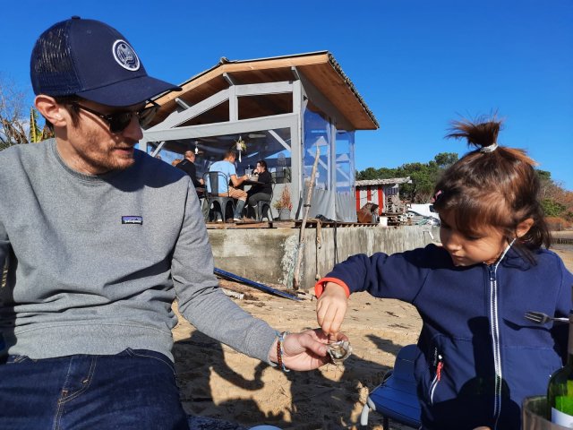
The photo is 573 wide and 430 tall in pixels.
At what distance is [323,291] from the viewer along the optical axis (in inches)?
71.5

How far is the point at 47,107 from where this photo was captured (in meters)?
1.72

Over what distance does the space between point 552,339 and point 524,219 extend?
0.49m

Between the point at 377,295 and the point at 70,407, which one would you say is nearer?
the point at 70,407

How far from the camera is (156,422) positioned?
1.37 metres

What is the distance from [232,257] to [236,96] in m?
4.51

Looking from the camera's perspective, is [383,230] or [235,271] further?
[383,230]

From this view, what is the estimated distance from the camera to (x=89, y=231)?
1753 mm

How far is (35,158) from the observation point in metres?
1.80

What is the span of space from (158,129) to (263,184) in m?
3.96

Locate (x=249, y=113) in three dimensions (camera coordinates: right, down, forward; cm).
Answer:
(-105, -288, 1205)

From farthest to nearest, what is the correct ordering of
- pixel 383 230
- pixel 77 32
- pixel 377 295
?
1. pixel 383 230
2. pixel 377 295
3. pixel 77 32

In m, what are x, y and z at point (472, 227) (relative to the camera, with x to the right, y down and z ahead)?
(0.76, 0.05, 1.74)

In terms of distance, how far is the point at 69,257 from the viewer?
168 centimetres

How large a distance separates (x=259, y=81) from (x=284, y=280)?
5.36 metres

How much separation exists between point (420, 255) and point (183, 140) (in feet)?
32.6

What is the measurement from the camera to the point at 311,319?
17.7 feet

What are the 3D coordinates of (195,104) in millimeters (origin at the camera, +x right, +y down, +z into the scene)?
(-2352, -2862, 11000)

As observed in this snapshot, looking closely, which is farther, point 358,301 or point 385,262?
point 358,301

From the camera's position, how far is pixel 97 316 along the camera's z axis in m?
1.67

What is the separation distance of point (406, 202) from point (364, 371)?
31.9 m

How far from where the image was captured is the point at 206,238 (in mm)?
2059

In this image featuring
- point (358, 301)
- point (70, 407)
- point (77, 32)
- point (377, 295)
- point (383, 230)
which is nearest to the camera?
point (70, 407)
